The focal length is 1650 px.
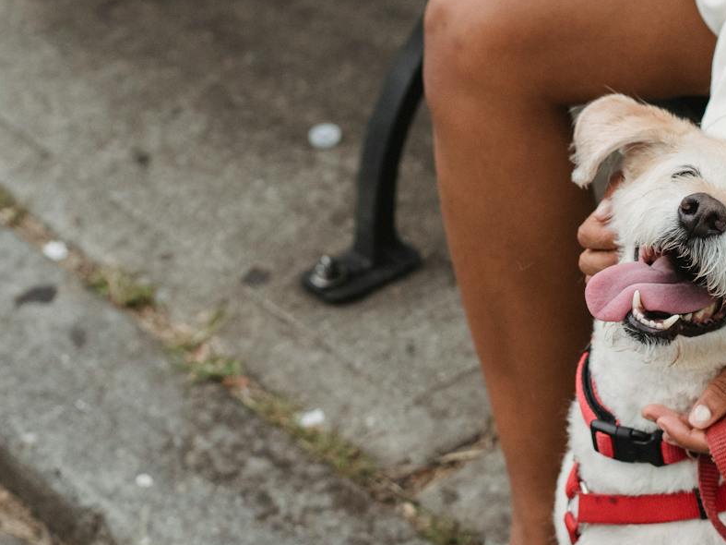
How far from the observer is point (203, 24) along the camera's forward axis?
365 centimetres

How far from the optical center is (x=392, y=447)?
265 centimetres

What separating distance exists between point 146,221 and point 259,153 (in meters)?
0.28

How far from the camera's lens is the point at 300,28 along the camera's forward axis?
3616mm

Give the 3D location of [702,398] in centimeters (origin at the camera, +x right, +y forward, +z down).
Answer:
(35, 169, 13)

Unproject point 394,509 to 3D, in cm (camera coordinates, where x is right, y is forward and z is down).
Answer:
(5, 253, 36)

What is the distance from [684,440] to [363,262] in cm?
135

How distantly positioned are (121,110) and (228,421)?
3.15ft

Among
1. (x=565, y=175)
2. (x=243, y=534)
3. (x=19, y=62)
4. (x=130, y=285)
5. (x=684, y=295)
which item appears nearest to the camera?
(x=684, y=295)

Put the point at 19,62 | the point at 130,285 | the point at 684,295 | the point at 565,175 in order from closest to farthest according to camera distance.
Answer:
the point at 684,295
the point at 565,175
the point at 130,285
the point at 19,62

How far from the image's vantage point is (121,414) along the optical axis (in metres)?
2.73

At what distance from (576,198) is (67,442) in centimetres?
101

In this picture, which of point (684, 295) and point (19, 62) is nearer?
point (684, 295)

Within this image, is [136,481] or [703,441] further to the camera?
[136,481]

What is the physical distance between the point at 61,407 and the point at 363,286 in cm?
55

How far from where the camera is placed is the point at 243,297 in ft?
9.71

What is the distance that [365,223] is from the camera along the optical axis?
2904mm

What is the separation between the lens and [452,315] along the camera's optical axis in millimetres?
2890

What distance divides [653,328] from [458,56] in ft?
1.94

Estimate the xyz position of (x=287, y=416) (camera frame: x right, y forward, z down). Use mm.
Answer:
(-121, 2709, 232)

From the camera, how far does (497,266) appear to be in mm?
2100

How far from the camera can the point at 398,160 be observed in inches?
113

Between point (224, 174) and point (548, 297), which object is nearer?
point (548, 297)
